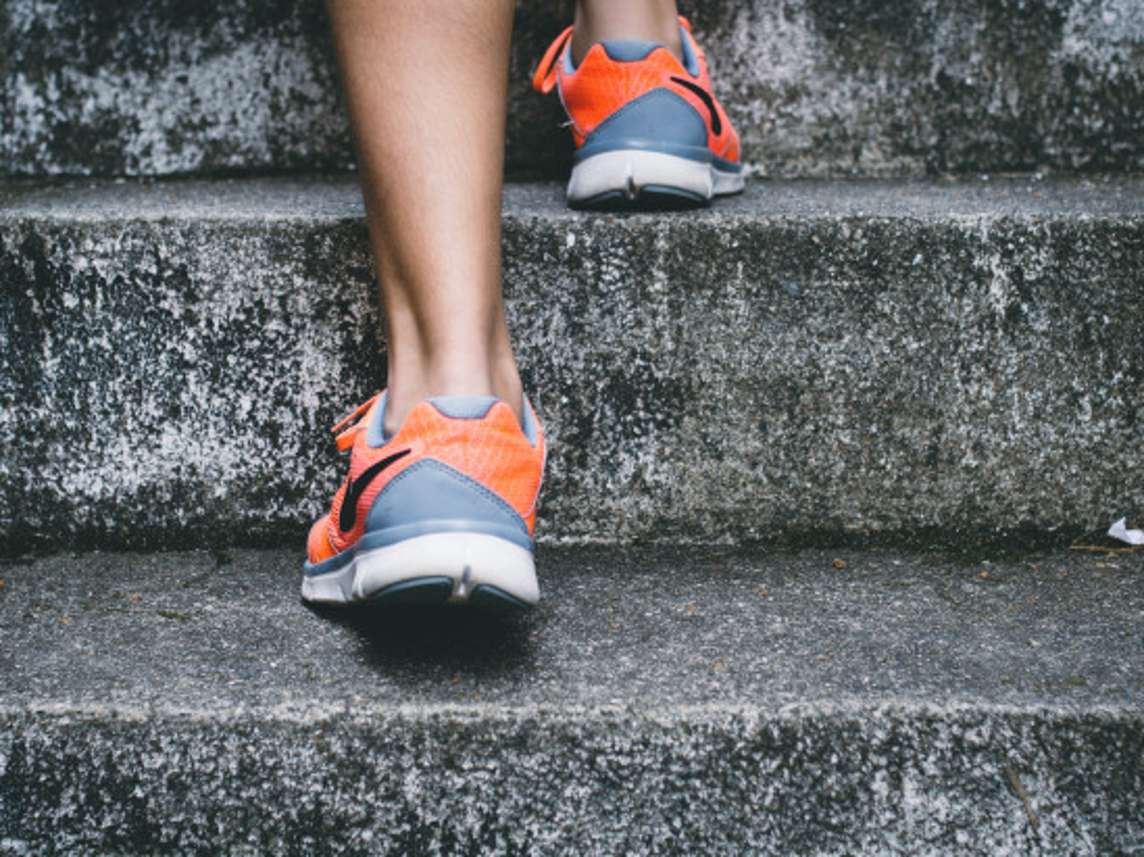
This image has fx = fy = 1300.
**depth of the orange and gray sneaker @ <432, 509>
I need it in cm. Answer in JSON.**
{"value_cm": 55.2}

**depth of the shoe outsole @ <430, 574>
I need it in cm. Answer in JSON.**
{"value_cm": 54.3}

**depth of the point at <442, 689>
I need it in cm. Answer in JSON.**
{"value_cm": 54.9}

